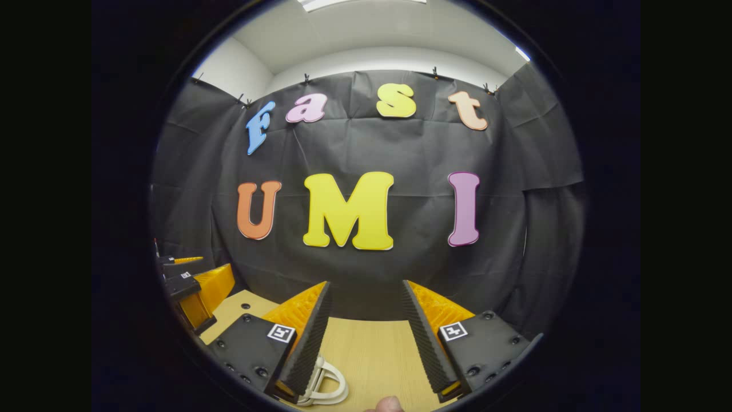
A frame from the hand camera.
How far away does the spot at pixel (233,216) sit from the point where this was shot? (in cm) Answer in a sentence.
The depth of the spot at pixel (233,216) is 84.7 centimeters.
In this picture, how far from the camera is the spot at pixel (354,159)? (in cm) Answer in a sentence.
Along the camera's viewing axis, the spot at pixel (354,159) is 72.2 centimeters out.
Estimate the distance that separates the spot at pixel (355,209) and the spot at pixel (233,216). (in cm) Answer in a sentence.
Going straight from the spot at pixel (355,209) to the spot at pixel (233,216) covers 69.8 centimeters.
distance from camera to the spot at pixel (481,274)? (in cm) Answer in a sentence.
Along the camera's viewing axis, the spot at pixel (481,274) is 66.6 centimeters out.
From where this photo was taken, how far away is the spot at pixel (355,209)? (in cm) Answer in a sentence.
Looking through the camera, the spot at pixel (355,209) is about 71.9 centimeters away.
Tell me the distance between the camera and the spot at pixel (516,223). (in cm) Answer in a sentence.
The spot at pixel (516,223) has a depth from the camera of 65.3 centimeters.
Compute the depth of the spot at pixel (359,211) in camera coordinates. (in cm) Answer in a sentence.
The photo places the spot at pixel (359,211) at a depth of 71.7 centimeters.
